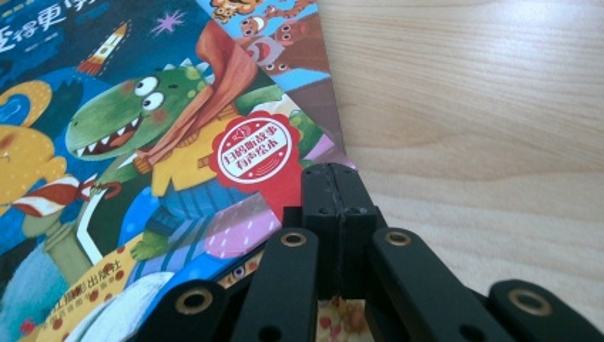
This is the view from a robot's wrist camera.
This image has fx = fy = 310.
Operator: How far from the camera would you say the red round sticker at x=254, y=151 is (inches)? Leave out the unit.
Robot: 4.4
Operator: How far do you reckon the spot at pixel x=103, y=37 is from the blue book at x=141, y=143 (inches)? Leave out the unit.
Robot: 4.1
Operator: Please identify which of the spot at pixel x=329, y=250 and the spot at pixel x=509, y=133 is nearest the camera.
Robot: spot at pixel x=329, y=250
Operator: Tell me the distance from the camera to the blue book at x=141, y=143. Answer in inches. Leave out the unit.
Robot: 5.2
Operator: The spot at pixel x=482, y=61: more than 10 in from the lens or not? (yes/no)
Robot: no
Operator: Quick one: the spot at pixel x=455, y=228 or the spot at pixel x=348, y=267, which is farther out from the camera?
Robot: spot at pixel x=455, y=228
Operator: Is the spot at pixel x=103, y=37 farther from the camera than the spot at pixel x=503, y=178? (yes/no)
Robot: yes
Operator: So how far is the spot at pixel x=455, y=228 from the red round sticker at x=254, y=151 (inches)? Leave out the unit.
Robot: 3.3
